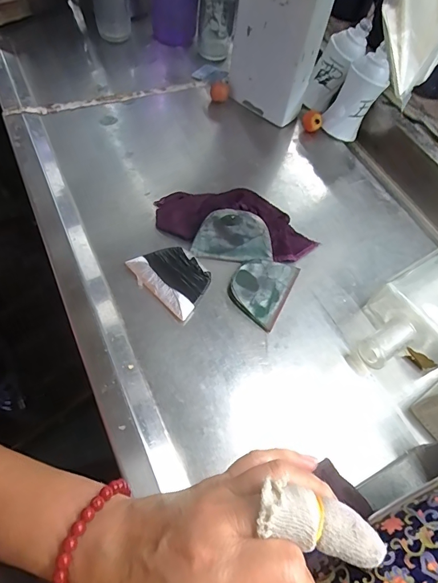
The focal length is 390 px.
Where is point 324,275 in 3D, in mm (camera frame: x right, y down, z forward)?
(116, -18, 425)

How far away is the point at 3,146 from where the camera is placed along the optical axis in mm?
1087

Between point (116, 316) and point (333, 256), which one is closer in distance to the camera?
point (116, 316)

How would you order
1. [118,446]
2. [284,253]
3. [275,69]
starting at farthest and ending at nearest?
[275,69], [284,253], [118,446]

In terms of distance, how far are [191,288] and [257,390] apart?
11.9 cm

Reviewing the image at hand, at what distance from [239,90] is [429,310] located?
15.95 inches

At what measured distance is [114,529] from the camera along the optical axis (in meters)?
0.208

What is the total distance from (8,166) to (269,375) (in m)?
1.108

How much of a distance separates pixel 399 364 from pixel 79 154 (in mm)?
457

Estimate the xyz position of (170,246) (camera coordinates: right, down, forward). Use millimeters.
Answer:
(-52, -49, 420)

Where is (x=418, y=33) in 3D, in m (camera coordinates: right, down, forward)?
(0.174, -0.225, 0.338)

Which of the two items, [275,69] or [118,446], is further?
[275,69]

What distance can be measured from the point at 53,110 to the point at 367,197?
0.434m

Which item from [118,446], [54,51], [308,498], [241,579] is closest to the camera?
[241,579]

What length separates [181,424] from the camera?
0.326 meters

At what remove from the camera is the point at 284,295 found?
1.318ft

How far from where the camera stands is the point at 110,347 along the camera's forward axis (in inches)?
13.85

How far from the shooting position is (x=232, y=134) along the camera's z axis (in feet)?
1.814

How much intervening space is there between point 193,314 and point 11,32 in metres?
0.611

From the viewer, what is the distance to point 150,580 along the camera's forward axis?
0.177 m

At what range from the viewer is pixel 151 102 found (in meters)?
0.564

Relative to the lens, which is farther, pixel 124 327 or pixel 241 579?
pixel 124 327

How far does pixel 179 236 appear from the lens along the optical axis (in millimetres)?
428
